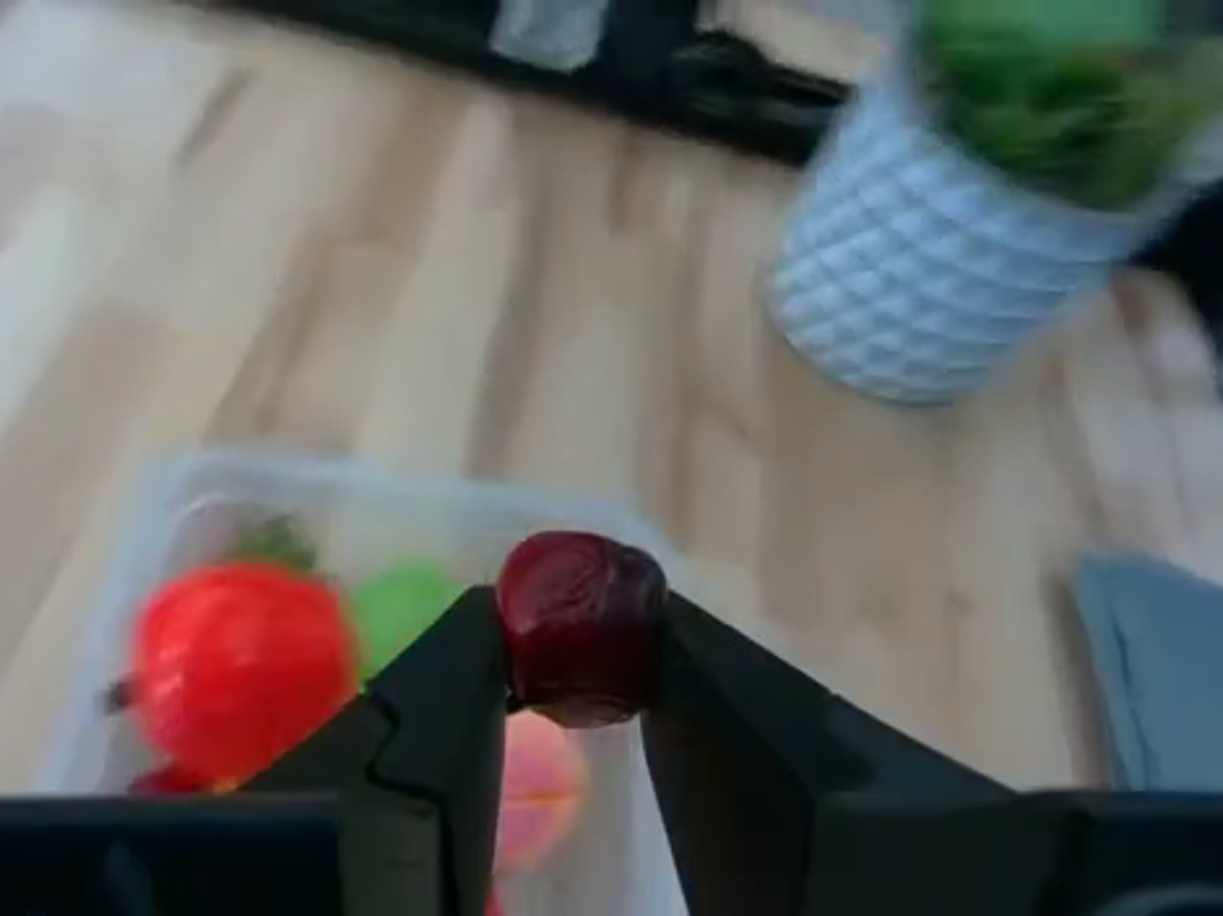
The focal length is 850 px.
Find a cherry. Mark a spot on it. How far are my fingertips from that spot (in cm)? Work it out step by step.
Where the fingertips would meet: pixel (569, 623), depth ~ 11.0 cm
Cherry: pixel (578, 584), depth ~ 9.7 cm
Ahead = object depth - fingertip depth = 9.7 - 11.0 = -1.3 cm
Right of the fingertips ~ 0.0 cm
Down from the fingertips ~ -0.7 cm
Straight-line distance = sqrt(ahead**2 + right**2 + down**2) = sqrt((-1.3)**2 + 0.0**2 + (-0.7)**2) = 1.5 cm
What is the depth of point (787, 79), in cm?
51.0
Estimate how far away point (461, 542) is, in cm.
33.6
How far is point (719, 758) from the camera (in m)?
0.075
